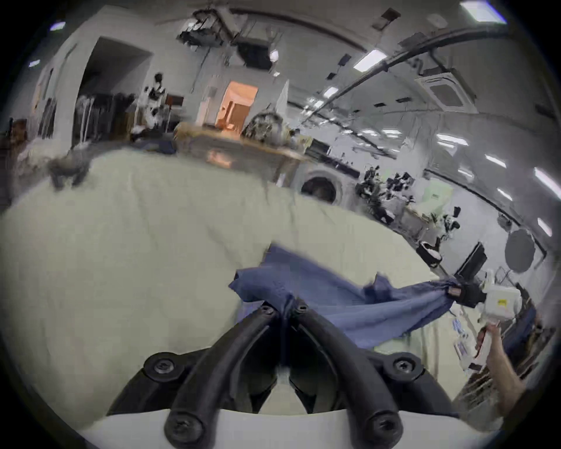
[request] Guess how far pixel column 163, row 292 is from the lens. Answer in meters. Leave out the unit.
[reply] 0.200
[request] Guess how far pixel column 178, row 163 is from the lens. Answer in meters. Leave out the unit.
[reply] 0.591
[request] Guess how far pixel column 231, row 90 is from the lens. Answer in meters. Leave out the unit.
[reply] 4.602
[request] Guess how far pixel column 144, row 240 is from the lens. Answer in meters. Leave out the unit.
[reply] 0.250
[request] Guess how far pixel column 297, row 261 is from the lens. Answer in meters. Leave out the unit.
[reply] 0.369
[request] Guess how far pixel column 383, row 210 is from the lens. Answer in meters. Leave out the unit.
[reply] 3.874
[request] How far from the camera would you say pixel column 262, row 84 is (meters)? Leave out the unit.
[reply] 4.503
